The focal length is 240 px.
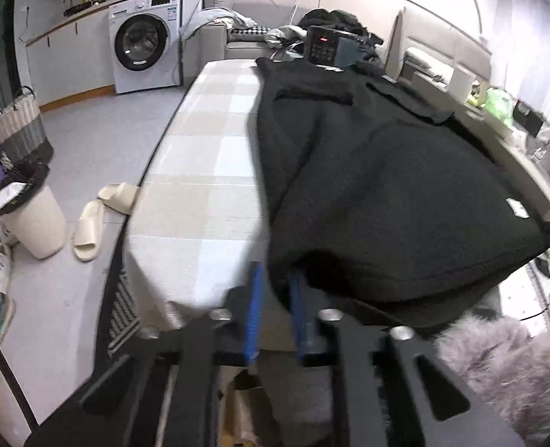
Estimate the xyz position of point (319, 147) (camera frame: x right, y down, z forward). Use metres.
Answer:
(0.048, -0.082, 0.246)

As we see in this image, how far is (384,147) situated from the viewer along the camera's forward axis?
273 millimetres

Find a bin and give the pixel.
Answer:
(33, 220)

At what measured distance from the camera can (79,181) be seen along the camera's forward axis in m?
0.899

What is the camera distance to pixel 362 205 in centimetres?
18.8

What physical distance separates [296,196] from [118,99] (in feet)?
7.346

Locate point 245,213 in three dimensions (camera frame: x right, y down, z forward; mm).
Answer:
(-25, -8, 201)

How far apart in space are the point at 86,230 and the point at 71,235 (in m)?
0.200

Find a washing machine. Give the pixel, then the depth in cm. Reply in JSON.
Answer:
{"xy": [143, 41], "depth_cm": 129.8}

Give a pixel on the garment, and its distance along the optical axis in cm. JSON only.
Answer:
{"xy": [377, 197], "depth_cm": 19.9}

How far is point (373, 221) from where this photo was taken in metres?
0.177

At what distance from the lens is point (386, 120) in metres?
0.348

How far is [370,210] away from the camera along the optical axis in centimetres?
18.5

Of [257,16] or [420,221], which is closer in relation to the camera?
[420,221]

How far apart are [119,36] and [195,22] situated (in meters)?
0.811

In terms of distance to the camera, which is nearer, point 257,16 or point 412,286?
point 412,286

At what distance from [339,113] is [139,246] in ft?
1.096

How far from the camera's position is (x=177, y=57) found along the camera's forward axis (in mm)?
1464

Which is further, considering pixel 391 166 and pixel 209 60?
pixel 209 60

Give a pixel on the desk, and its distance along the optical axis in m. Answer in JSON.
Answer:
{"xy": [205, 167], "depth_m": 0.233}

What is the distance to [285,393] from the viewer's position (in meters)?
0.181
